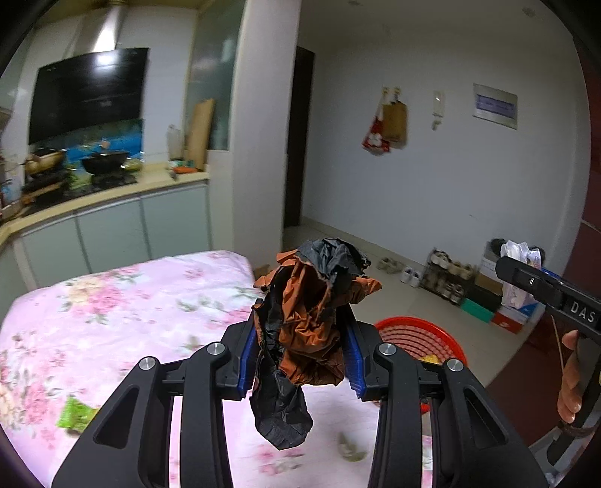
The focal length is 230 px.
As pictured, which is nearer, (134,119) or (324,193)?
(134,119)

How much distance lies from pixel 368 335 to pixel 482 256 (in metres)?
1.950

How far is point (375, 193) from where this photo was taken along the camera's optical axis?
78.69 inches

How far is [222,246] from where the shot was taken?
1219mm

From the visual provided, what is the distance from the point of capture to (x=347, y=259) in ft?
0.295

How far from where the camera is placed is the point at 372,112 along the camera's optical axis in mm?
1736

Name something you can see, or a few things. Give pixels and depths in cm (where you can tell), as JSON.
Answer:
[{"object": "green packet", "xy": [75, 413]}, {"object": "pink floral cloth", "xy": [112, 308], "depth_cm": 31.5}, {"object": "red basket", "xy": [417, 334], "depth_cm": 40.0}]

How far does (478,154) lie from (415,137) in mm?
544

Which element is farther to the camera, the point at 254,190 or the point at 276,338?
the point at 254,190

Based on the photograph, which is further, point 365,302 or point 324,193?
point 324,193

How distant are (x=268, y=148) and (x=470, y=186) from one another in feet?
4.874

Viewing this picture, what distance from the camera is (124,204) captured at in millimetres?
853

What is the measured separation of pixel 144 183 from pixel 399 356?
48.83 inches

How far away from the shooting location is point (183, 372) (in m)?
0.065

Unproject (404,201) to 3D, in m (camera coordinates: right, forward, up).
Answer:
(0.891, 1.823, 0.415)

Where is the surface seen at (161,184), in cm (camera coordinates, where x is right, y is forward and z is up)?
(-68.6, 96.5, 32.1)

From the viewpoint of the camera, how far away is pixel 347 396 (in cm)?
24.1

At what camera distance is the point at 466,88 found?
1.101m
